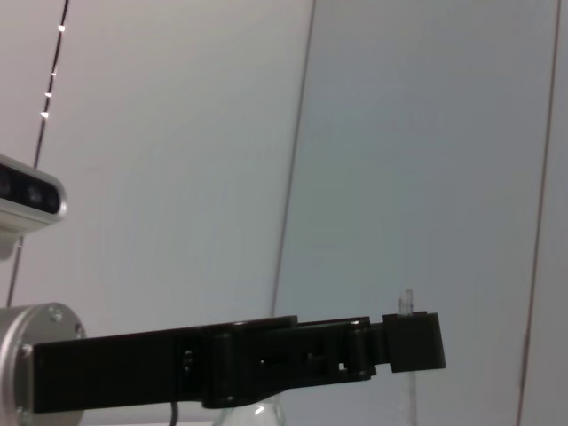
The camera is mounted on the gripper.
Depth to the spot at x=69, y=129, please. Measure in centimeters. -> 69.2
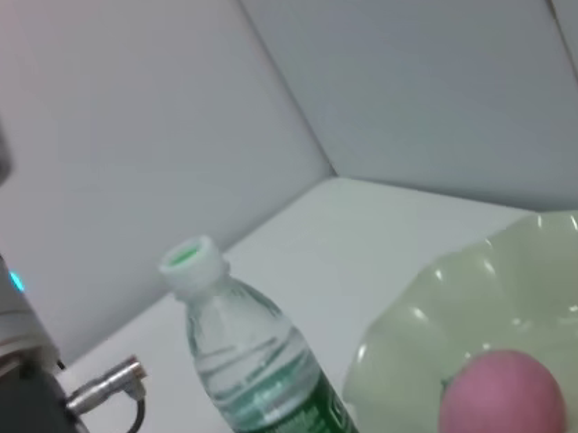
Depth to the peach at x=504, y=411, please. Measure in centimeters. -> 40.7
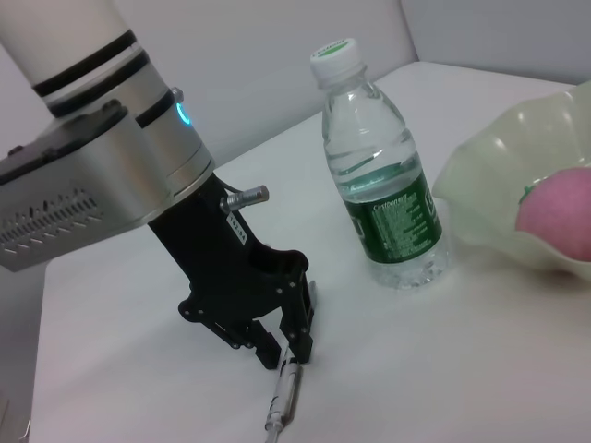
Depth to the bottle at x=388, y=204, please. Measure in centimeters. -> 36.9
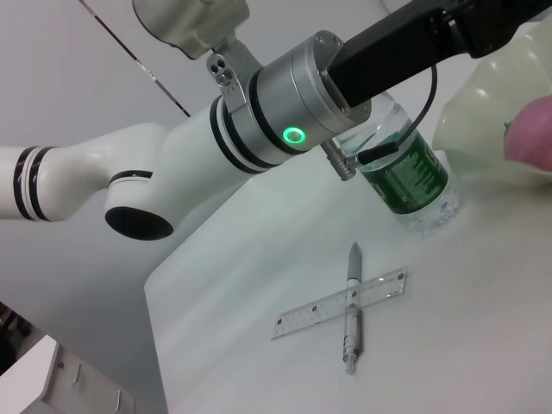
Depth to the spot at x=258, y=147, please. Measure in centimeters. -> 36.8
